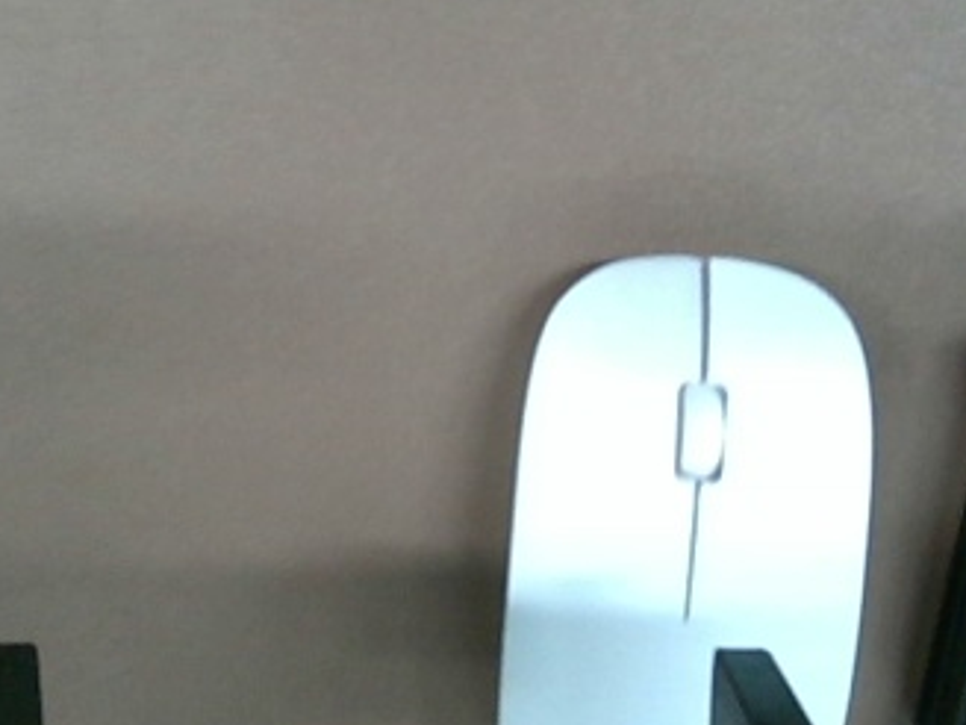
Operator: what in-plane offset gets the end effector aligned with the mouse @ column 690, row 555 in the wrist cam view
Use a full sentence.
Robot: Lining up the fingers on the mouse @ column 690, row 555 means moving them 4.9 cm right and 1.8 cm up.
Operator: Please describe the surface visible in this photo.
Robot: The surface is plain and brownish-grey, with soft shadows across it.
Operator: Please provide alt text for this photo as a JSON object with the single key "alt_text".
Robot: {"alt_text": "A pale computer mouse with a scroll wheel, seen from above on a plain surface."}
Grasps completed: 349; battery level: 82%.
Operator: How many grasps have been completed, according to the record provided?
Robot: A total of 349 grasps have been completed.
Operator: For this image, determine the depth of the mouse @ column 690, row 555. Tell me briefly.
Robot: The mouse @ column 690, row 555 sits 18.1 cm from the camera.
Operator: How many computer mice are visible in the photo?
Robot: One computer mouse
